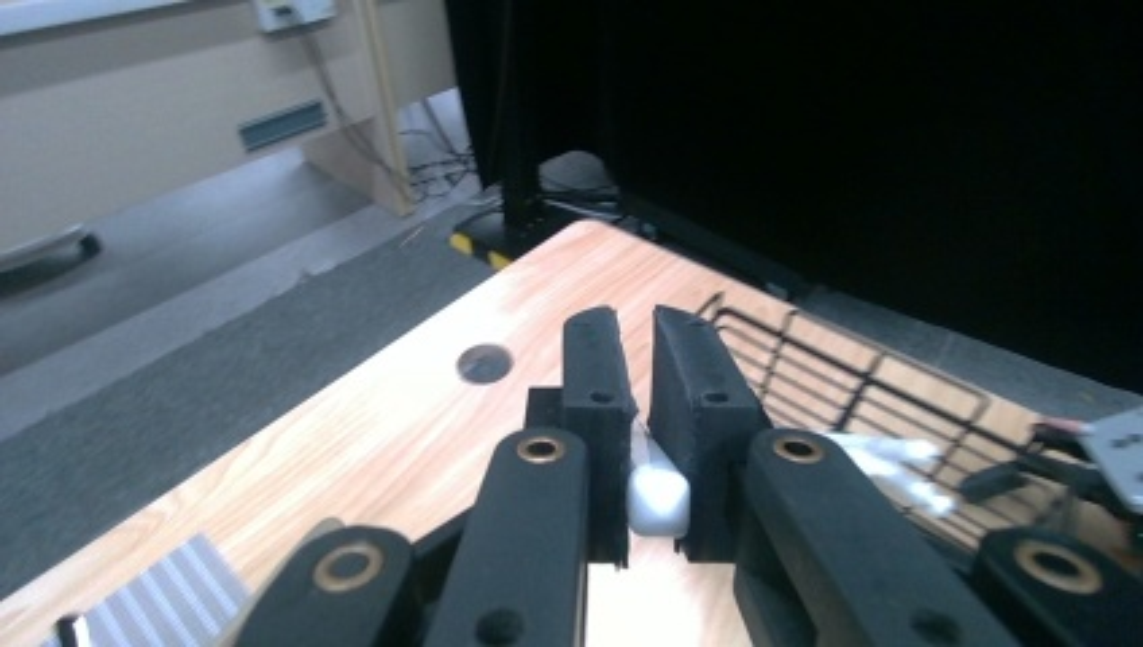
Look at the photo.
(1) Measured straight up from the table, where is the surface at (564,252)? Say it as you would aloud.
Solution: Zero centimetres.
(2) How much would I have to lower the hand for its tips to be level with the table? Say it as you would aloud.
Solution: Thirty centimetres.
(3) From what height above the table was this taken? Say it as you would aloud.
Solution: Thirty-eight centimetres.
